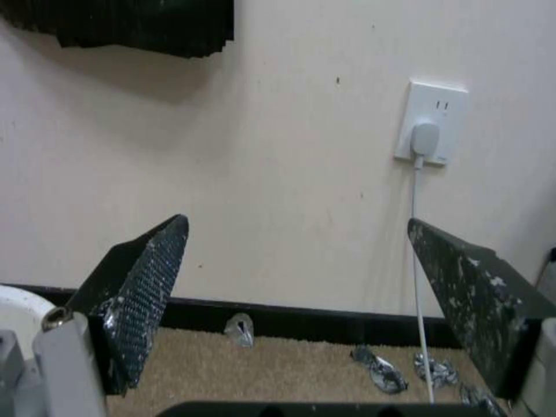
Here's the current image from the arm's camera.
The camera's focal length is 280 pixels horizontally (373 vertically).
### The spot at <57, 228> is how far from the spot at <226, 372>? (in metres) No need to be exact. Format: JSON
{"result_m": 0.36}

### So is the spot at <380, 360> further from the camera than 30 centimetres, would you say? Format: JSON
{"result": true}

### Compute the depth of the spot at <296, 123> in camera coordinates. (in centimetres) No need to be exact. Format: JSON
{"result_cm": 42}

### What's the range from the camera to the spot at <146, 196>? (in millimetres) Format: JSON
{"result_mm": 469}

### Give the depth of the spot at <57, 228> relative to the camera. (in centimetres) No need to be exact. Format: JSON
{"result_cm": 49}

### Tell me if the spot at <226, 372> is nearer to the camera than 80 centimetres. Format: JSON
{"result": true}

